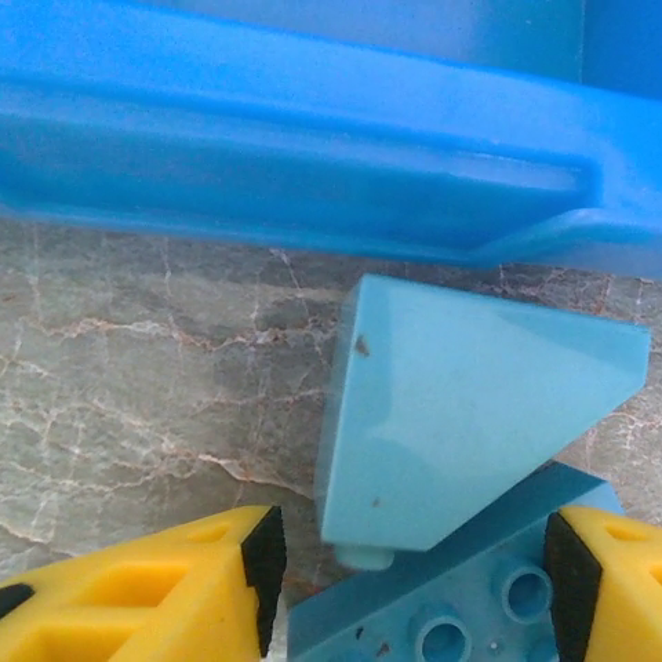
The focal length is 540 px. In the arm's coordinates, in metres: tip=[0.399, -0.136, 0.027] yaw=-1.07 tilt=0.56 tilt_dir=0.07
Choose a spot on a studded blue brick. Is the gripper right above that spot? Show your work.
Studded blue brick: at (470, 599)
Spot straight below the gripper: (413, 533)
Error right in the picture ≈ 0.008 m
Error up in the picture ≈ -0.010 m
Picture right, in the arm's axes = (cos(yaw), sin(yaw)) = (cos(-1.07), sin(-1.07)) = (0.480, -0.877)
Picture up, in the arm's axes = (-sin(yaw), cos(yaw)) = (0.877, 0.480)
Move = error right × picture right + error up × picture up = 0.008 × (0.480, -0.877) + (-0.010) × (0.877, 0.480) = (-0.005, -0.012) m
New position = tip + move = (0.399, -0.136) + (-0.005, -0.012) = (0.394, -0.148) m
Length of the move = √((-0.005)² + (-0.012)²) = 0.013 m
Lined up (within 0.02 m)? 0.013 < 0.02, so yes
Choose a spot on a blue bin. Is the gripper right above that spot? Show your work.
Blue bin: at (651, 138)
Spot straight below the gripper: (413, 533)
Error right in the picture ≈ 0.019 m
Error up in the picture ≈ 0.054 m
Picture right, in the arm's axes = (cos(yaw), sin(yaw)) = (cos(-1.07), sin(-1.07)) = (0.480, -0.877)
Picture up, in the arm's axes = (-sin(yaw), cos(yaw)) = (0.877, 0.480)
Move = error right × picture right + error up × picture up = 0.019 × (0.480, -0.877) + 0.054 × (0.877, 0.480) = (0.056, 0.009) m
New position = tip + move = (0.399, -0.136) + (0.056, 0.009) = (0.455, -0.127) m
Length of the move = √(0.056² + 0.009²) = 0.057 m
Lined up (within 0.02 m)? 0.057 ≥ 0.02, so no
